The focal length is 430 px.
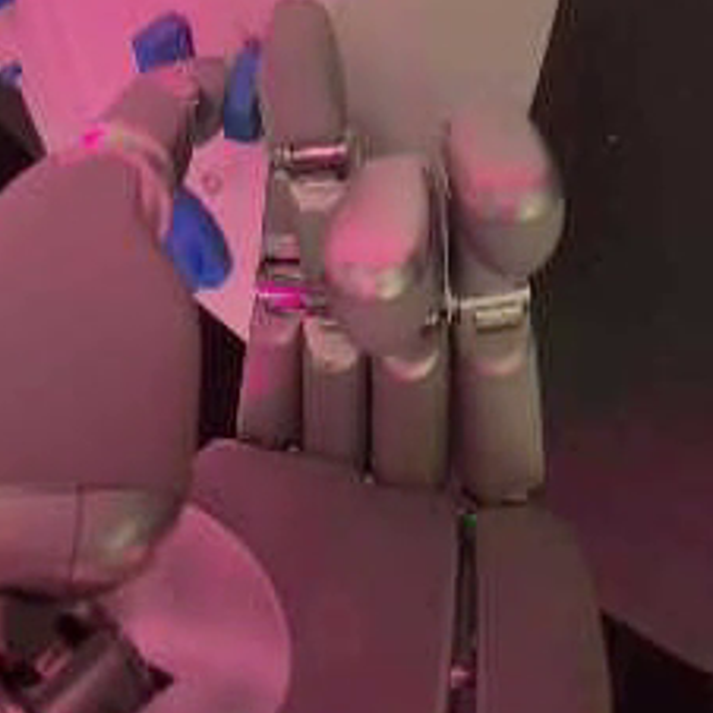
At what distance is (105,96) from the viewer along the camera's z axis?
0.572 ft

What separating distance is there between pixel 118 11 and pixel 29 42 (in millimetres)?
139

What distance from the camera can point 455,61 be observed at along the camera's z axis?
0.093 meters

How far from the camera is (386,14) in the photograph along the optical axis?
0.091 m

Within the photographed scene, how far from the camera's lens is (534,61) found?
0.281 ft

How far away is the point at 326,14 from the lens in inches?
3.63

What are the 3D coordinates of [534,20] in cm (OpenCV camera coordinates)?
(4.3, -5.4, 7.9)

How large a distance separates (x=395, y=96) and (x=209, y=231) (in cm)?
13.6

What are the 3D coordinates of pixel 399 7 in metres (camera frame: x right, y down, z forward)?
(0.014, -0.065, 0.089)

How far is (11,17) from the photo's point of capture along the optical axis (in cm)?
17.5

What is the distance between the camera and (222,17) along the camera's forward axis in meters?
0.106

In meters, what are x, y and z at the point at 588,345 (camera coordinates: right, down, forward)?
(0.080, 0.001, 0.143)

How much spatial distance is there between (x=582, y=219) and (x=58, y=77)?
281 millimetres

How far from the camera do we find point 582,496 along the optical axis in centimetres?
20.3

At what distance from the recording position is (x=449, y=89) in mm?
99
